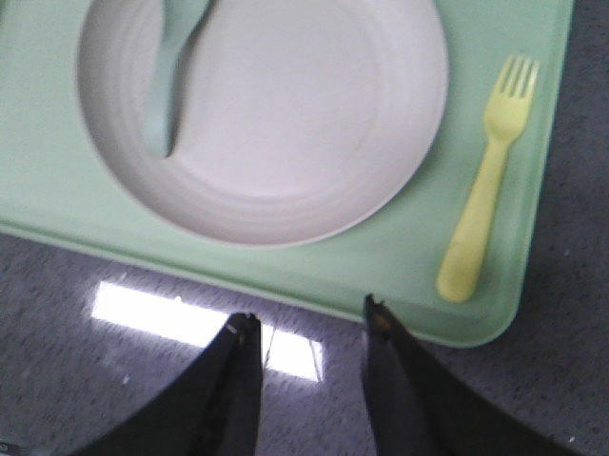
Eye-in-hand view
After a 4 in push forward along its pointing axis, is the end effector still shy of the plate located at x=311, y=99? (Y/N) Y
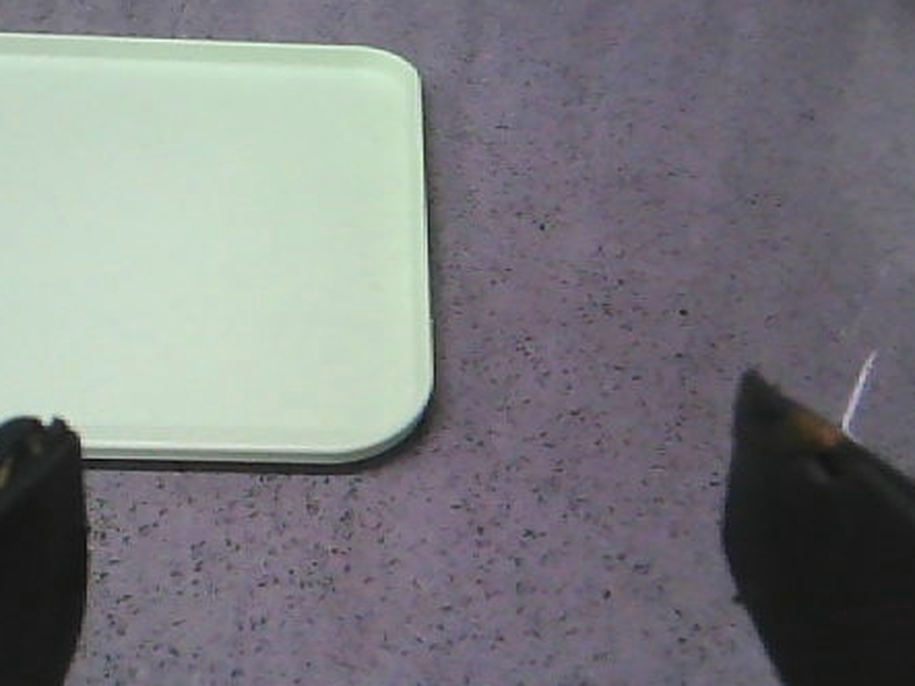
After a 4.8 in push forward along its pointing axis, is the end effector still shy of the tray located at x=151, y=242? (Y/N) Y
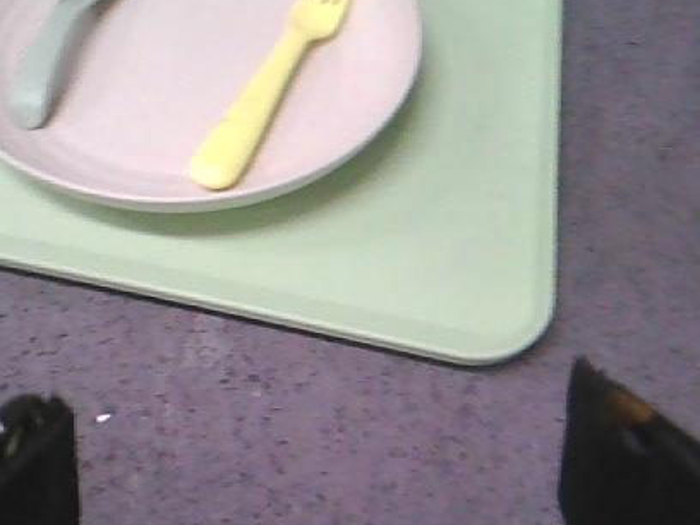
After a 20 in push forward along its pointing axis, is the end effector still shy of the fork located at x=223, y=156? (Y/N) N
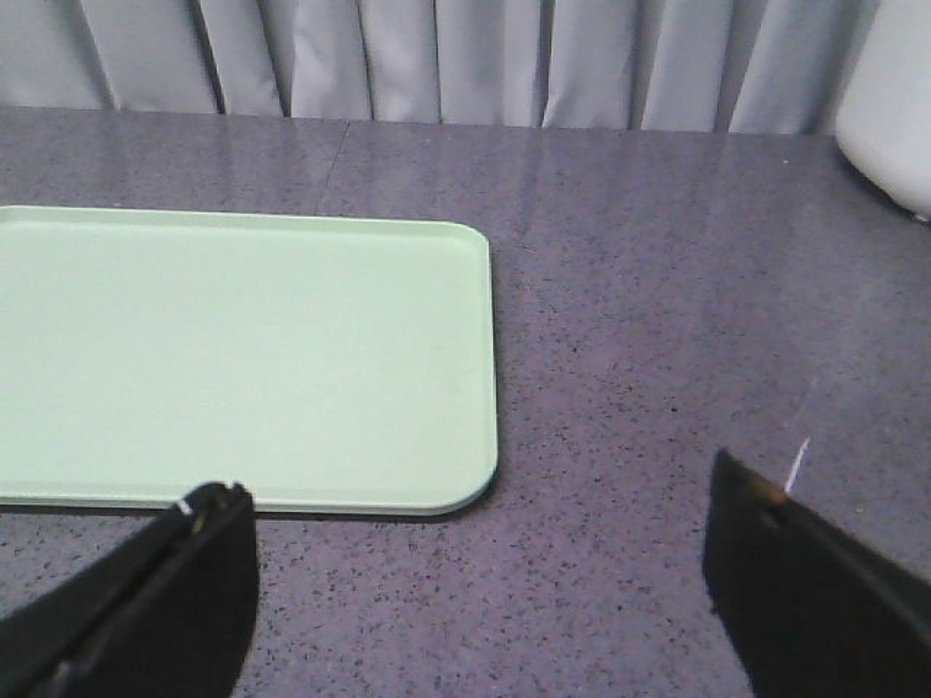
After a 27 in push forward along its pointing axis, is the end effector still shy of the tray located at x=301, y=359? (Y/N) N
